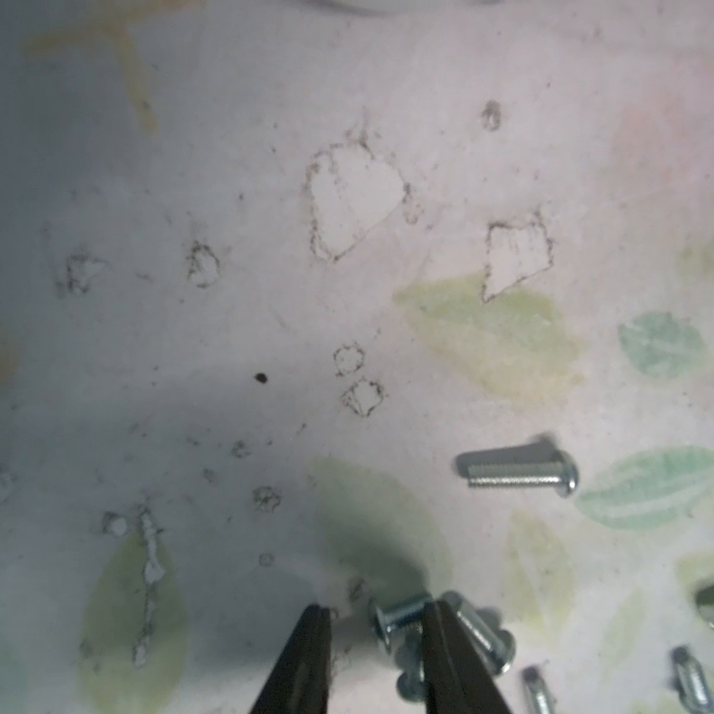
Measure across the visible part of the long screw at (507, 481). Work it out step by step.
Physical size ≈ 2.4 cm
Edges: (469, 485), (578, 474)
Size in the image = √((578 - 469)² + (485 - 474)²) = 110 px
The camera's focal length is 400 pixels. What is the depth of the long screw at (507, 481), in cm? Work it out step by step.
Distance from the camera = focal length × physical size / size in the image = 400 × 2.4 / 110 = 8.7 cm
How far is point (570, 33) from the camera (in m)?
0.075
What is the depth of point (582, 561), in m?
0.100
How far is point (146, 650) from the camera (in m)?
0.098
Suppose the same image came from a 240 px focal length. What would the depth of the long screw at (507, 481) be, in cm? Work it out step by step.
Distance from the camera = focal length × physical size / size in the image = 240 × 2.4 / 110 = 5.2 cm
